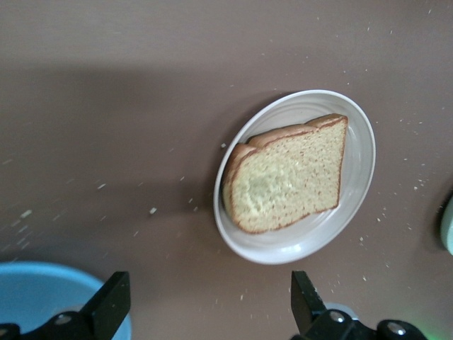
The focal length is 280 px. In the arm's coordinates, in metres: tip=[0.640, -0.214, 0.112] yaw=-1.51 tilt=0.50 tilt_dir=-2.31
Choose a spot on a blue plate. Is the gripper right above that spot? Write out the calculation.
Blue plate: at (35, 298)
Where the gripper would land: (174, 189)
Offset right in the picture ~ -0.136 m
Offset up in the picture ~ -0.079 m
Picture right, in the arm's axes = (cos(yaw), sin(yaw)) = (cos(-1.51), sin(-1.51)) = (0.061, -0.998)
Picture up, in the arm's axes = (-sin(yaw), cos(yaw)) = (0.998, 0.061)
Move = offset right * picture right + offset up * picture up = -0.136 * (0.061, -0.998) + (-0.079) * (0.998, 0.061) = (-0.087, 0.131) m
Target = tip + move = (0.640, -0.214) + (-0.087, 0.131) = (0.553, -0.083) m
Distance to move = sqrt((-0.087)**2 + 0.131**2) = 0.157 m
Lined up (within 0.02 m)? 0.157 >= 0.02, so no
